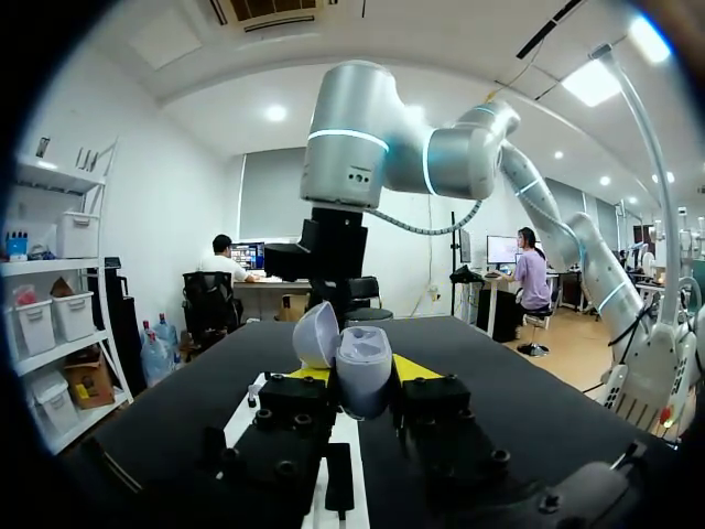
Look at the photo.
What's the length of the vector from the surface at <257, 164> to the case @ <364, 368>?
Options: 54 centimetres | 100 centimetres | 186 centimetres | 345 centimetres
345 centimetres
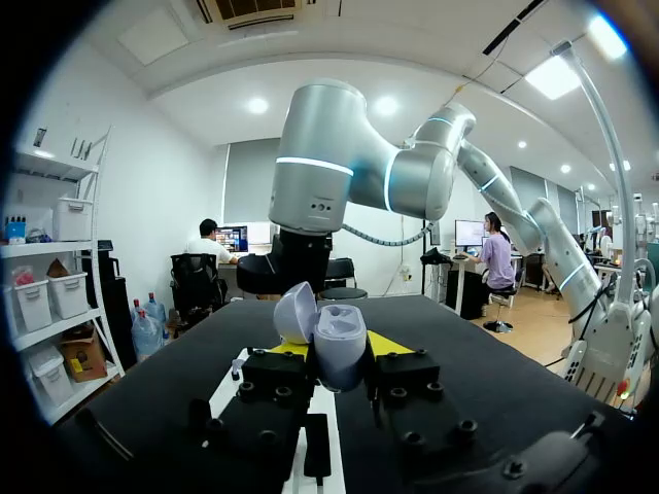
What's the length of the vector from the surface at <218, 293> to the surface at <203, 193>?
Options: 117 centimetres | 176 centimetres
176 centimetres
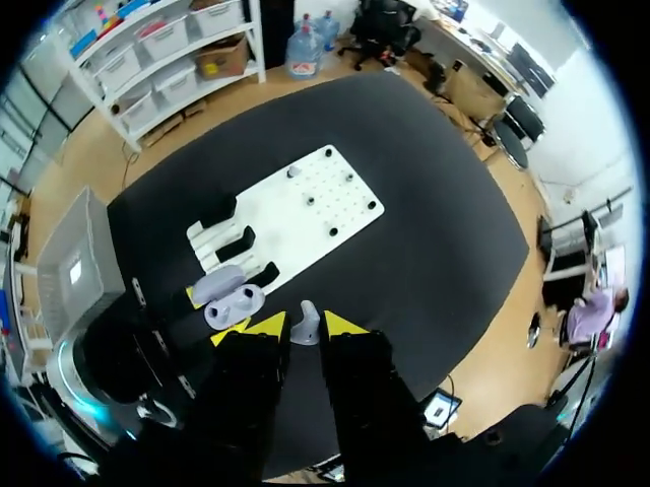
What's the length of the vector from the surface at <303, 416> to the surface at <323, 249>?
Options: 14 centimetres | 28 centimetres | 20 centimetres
28 centimetres
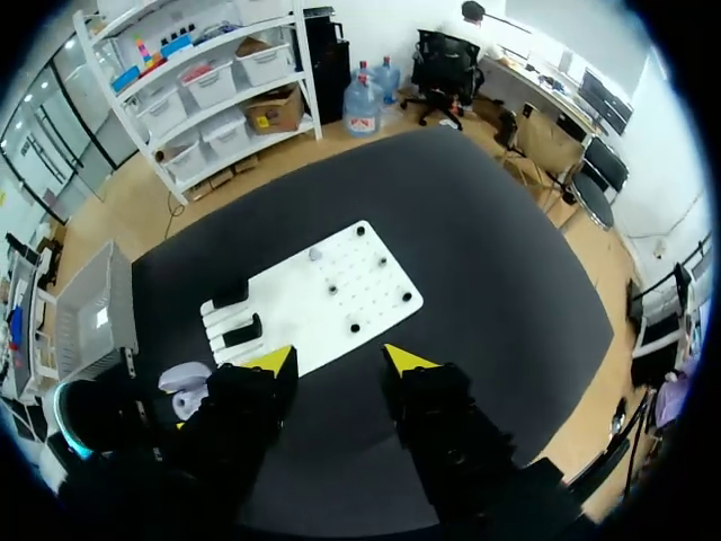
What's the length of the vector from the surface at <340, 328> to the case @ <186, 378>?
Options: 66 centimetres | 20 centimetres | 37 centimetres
20 centimetres
